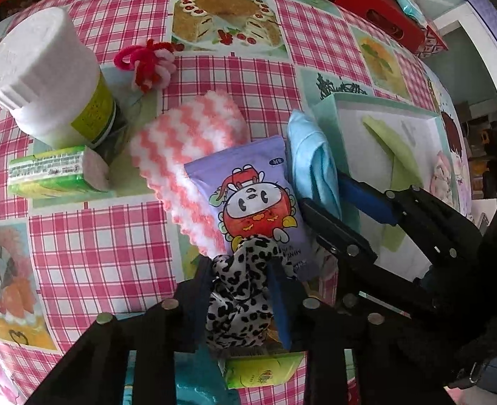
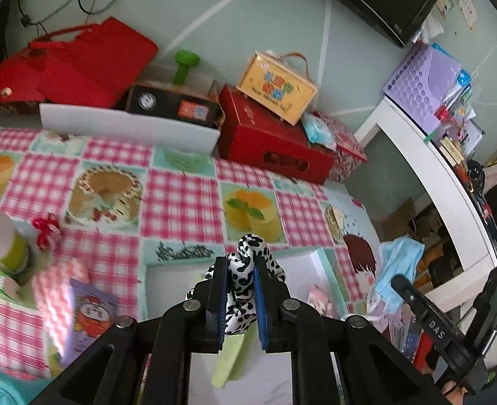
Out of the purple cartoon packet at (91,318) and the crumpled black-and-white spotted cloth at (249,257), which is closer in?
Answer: Pretty sure it's the crumpled black-and-white spotted cloth.
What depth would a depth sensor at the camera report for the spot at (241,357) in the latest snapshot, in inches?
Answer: Around 8.6 in.
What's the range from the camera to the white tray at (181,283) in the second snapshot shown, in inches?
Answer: 9.8 in from the camera.
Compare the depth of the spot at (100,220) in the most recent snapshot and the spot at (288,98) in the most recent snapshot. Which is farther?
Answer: The more distant is the spot at (288,98) in the most recent snapshot.
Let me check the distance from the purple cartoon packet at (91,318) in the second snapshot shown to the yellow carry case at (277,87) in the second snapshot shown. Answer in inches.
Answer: roughly 24.1 in
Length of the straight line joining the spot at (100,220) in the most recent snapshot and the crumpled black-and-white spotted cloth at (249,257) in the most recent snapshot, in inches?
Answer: Just about 9.3 in.
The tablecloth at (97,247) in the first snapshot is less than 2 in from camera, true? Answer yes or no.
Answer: no
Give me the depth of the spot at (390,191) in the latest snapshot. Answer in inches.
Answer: Around 49.9 in.
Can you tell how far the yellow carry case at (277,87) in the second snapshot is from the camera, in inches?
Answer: Its depth is about 20.7 in.
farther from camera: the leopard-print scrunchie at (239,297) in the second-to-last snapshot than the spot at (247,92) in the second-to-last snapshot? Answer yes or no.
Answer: no
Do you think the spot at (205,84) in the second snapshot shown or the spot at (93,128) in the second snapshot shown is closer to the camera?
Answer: The spot at (93,128) in the second snapshot shown sits closer.
